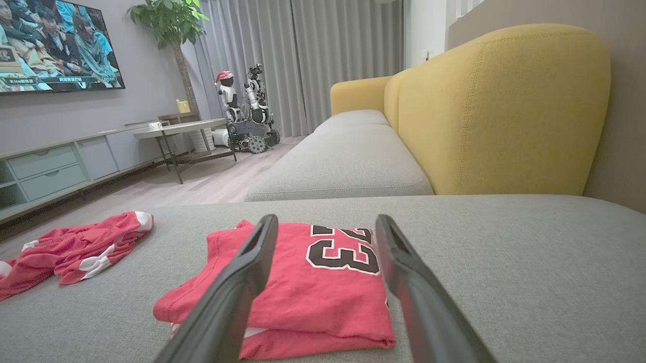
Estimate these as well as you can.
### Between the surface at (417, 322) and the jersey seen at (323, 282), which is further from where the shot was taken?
My answer is the jersey seen at (323, 282).

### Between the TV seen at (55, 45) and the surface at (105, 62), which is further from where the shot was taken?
My answer is the surface at (105, 62).

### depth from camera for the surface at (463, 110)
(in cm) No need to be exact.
54 centimeters, roughly.

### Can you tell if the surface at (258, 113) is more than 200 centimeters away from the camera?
Yes

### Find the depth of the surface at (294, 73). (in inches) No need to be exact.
Looks like 139 inches.

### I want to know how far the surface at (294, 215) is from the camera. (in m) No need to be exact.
0.45 meters.

